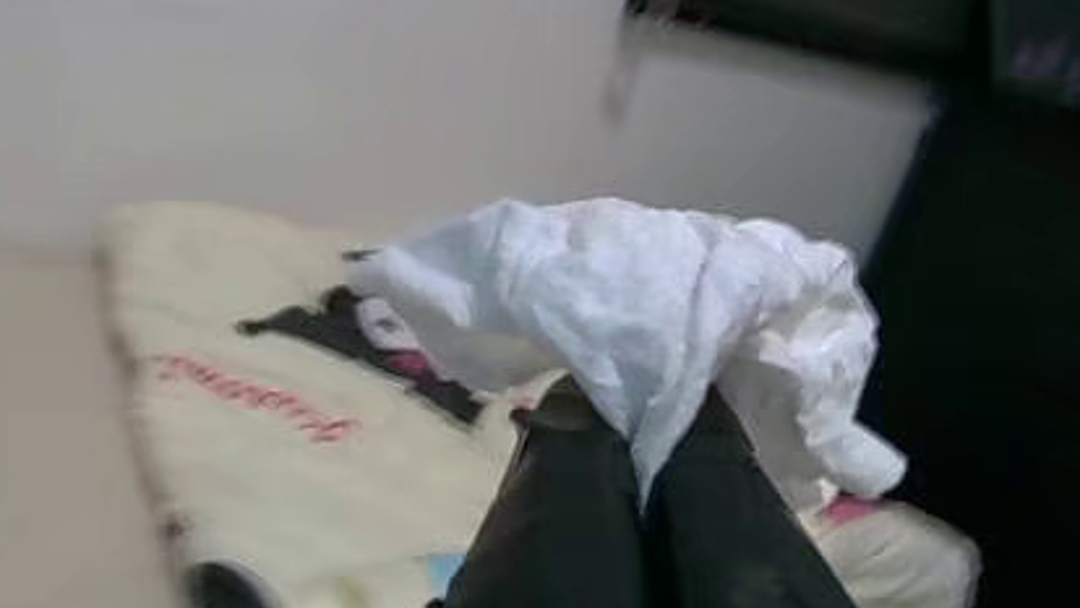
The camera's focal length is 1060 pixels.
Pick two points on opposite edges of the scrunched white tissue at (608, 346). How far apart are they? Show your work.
Physical size ~ 5.4 cm
Edge pixels: (405, 329), (871, 368)
Size in the image = sqrt((871 - 405)**2 + (368 - 329)**2) = 468 px
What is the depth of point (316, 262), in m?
0.927
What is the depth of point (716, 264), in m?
0.098
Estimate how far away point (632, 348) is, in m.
0.091
